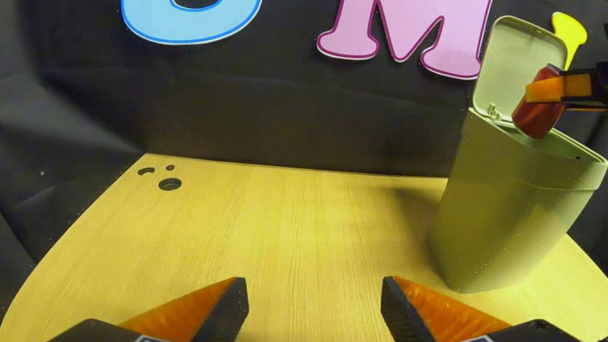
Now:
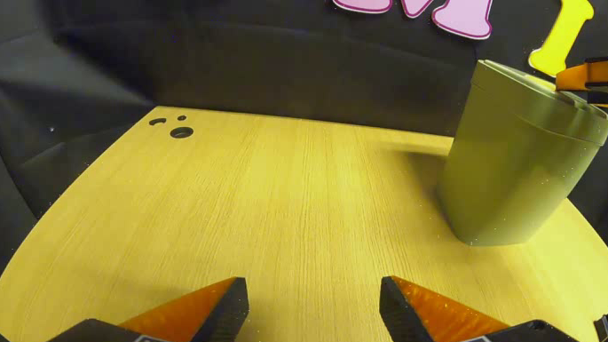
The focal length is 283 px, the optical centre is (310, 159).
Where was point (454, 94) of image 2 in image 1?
[446, 138]
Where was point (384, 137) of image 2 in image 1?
[374, 184]
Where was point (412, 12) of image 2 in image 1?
[400, 56]
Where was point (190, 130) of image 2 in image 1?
[179, 181]
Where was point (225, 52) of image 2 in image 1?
[210, 102]
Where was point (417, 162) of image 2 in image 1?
[408, 210]
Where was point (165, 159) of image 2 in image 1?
[154, 212]
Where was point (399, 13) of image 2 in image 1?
[387, 58]
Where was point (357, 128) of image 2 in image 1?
[347, 173]
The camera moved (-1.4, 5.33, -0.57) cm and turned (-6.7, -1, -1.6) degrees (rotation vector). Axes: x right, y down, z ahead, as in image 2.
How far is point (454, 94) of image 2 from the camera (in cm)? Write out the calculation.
Same point in image 1: (446, 138)
Lens distortion: too large to triangulate
Depth ≈ 60.8 cm
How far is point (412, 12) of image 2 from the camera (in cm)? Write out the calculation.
Same point in image 1: (400, 56)
Lens distortion: too large to triangulate
Depth ≈ 47.3 cm
